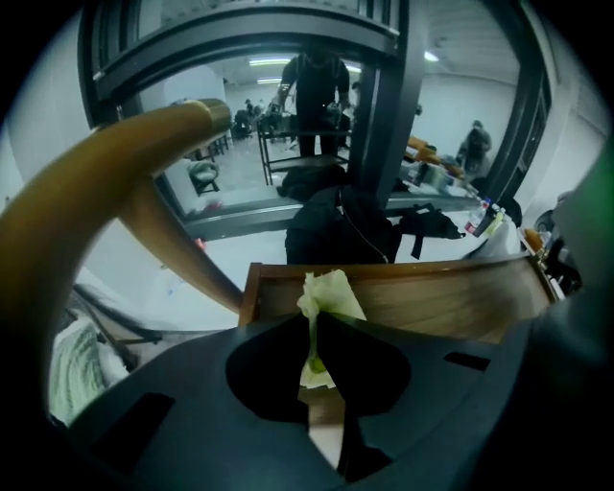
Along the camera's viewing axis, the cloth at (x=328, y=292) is 10.9 cm out.
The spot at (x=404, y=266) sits 12.8 cm from the camera.
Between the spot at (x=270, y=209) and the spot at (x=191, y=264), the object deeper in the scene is the spot at (x=270, y=209).
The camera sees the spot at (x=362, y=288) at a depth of 12.7 cm.
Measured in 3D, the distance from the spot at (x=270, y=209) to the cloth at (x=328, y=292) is 54.5 cm.
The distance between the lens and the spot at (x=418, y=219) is 58.8 cm.
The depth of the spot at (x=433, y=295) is 12.0 cm.
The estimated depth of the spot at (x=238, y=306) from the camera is 10.5 cm.
